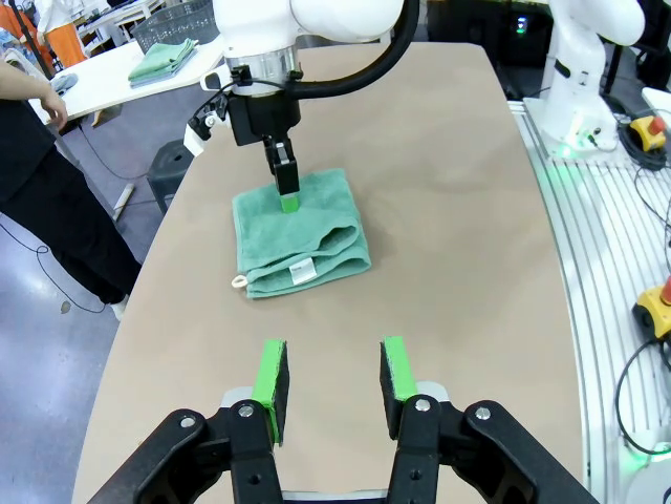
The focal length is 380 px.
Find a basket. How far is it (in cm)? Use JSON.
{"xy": [187, 16], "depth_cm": 98.0}
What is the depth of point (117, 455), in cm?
37.3
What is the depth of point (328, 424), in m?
0.38
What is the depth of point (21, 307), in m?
1.74
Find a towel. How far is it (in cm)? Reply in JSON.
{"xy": [305, 225], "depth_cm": 49.4}
